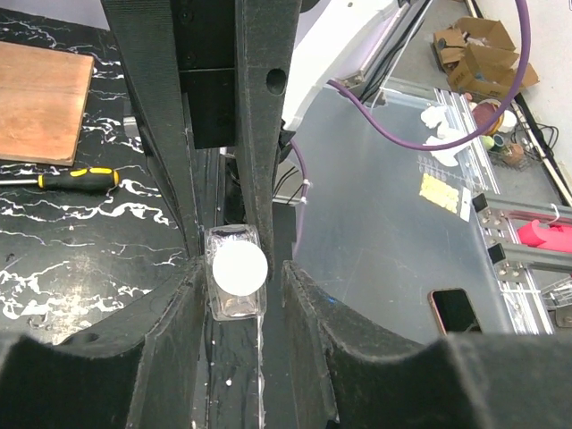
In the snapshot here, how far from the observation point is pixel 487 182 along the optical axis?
2.782 ft

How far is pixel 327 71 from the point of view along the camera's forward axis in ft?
1.571

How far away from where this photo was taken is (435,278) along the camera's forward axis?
0.675 meters

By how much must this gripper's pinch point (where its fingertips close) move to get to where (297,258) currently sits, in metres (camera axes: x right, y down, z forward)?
(0.033, 0.049, 0.449)

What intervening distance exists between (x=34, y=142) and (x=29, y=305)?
0.778 feet

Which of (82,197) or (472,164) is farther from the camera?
(472,164)

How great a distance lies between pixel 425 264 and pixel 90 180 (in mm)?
551

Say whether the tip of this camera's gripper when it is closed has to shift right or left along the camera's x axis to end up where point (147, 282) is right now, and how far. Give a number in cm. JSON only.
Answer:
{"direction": "left", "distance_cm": 16.6}

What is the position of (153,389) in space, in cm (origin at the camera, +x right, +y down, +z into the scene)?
(-2.2, 2.9, 6.1)

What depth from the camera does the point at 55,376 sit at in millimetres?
36

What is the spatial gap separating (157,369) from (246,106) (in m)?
0.106

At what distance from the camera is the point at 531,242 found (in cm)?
79.9

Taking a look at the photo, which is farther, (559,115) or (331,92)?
(559,115)

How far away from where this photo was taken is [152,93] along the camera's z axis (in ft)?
0.446

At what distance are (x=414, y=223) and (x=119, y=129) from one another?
1.749 ft

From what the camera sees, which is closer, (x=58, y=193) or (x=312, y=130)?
(x=58, y=193)

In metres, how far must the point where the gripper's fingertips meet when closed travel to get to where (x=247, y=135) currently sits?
0.050

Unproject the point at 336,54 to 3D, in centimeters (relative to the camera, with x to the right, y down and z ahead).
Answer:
(5.9, -18.8, 46.5)

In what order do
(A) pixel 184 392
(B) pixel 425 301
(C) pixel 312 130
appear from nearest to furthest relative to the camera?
(A) pixel 184 392 < (B) pixel 425 301 < (C) pixel 312 130

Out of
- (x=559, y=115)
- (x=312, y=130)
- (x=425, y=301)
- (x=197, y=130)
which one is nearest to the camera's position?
(x=197, y=130)

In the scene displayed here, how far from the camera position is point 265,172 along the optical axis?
0.153m

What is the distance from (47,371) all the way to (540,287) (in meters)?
0.906

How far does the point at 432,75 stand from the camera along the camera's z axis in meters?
2.525

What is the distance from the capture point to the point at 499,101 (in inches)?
94.57

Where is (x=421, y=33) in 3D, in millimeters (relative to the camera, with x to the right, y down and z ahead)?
(921, -1240, 2742)

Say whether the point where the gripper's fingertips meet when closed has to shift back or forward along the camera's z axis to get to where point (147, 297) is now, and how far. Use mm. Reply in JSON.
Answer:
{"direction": "back", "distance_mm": 51}

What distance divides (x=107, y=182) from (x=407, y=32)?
0.580 metres
